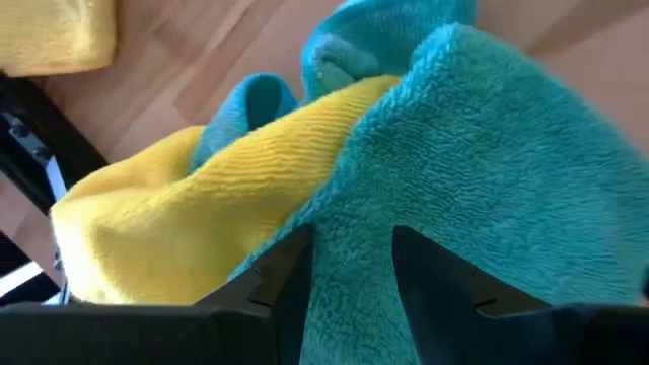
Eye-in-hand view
The actual distance between pixel 300,28 and pixel 122,319 is close to 16 centimetres.
Looking through the camera, pixel 300,28 is about 17 centimetres away.
The real-world distance between pixel 561,43 and pixel 157,63 is approximately 21 centimetres.
Pixel 122,319 has a depth from the camera of 3 centimetres.
